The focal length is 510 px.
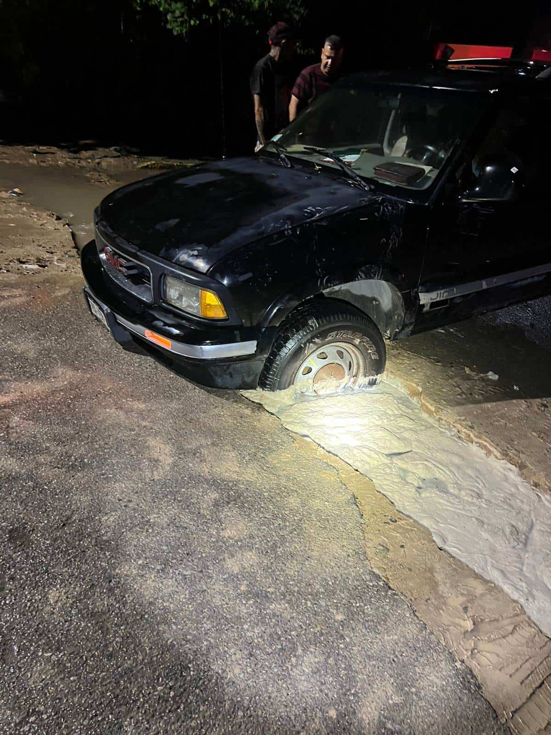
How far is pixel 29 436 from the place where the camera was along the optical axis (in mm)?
2820

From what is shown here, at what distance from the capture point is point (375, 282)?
305 cm

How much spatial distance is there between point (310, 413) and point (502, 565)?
1307 mm

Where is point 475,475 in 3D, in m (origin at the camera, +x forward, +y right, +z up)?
(2.78, 1.10, -0.60)

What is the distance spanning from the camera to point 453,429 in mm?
3104

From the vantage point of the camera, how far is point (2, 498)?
7.99 ft

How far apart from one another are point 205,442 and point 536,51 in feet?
18.4

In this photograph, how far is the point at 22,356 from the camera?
11.6ft

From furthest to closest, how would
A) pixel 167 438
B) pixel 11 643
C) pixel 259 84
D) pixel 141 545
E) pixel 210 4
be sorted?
pixel 210 4, pixel 259 84, pixel 167 438, pixel 141 545, pixel 11 643

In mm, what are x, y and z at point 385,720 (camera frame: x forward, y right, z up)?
(1748, 380, -1221)

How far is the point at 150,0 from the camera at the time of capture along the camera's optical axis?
9492 mm

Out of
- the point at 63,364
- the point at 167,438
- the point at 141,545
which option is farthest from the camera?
the point at 63,364

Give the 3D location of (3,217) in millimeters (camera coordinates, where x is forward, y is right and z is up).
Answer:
(5949, -3195, 1769)

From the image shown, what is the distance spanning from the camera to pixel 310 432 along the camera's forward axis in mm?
2994

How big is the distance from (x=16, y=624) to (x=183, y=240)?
1849 mm

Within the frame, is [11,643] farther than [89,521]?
No

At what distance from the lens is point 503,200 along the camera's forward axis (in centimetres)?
305

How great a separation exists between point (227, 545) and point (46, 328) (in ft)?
8.14

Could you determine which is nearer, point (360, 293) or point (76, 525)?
point (76, 525)

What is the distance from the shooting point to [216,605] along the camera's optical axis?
2.05 metres

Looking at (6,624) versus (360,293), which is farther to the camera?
(360,293)

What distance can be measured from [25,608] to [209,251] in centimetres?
174

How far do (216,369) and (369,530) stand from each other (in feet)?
3.60
